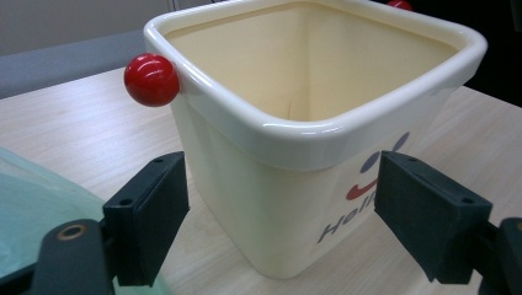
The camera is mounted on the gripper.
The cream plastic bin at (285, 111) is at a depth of 26 centimeters.
